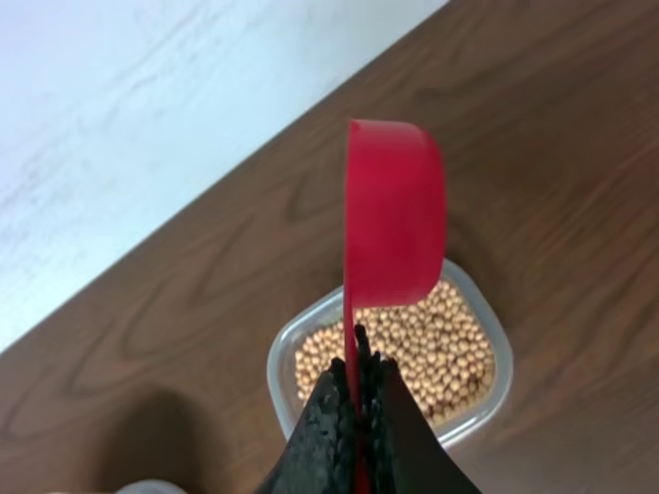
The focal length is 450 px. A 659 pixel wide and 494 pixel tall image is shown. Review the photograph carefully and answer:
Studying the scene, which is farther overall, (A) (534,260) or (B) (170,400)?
(B) (170,400)

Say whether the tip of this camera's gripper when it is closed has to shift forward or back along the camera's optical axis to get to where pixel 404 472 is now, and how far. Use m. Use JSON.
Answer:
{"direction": "back", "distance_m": 0.037}

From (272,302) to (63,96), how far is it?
24.0 cm

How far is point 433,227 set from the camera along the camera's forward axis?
103 millimetres

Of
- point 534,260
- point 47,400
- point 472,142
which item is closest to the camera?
point 534,260

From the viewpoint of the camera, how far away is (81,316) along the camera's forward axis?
0.535 metres

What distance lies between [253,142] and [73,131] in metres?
0.164

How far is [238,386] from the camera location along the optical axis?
416 mm

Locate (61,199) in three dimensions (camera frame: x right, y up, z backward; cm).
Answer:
(-25.2, 4.5, -42.7)

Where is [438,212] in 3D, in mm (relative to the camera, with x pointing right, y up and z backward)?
(26, 8, -104)

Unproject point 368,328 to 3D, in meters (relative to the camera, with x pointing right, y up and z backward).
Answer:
(0.028, -0.059, -0.322)

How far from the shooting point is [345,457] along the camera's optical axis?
0.066m

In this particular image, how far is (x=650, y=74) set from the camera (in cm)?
33.4

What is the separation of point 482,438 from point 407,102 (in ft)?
0.981

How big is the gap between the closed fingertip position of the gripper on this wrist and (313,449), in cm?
2.8

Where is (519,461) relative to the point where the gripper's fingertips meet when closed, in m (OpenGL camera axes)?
(0.128, -0.114, -0.207)

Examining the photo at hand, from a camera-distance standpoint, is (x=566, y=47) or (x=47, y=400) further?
(x=47, y=400)

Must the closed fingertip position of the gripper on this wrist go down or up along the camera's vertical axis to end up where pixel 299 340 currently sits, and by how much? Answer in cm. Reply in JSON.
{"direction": "down", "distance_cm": 3.5}

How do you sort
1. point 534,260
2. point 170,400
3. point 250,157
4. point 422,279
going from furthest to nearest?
1. point 250,157
2. point 170,400
3. point 534,260
4. point 422,279

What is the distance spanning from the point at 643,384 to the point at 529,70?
265 mm

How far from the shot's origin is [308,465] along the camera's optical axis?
6.4 cm

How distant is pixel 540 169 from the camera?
0.351 meters

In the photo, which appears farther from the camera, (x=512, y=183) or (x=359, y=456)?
(x=512, y=183)

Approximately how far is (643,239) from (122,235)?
0.494 meters

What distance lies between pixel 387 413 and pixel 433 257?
0.144ft

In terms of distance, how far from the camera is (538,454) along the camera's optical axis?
0.298 metres

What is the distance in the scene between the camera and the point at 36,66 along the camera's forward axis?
1.067 ft
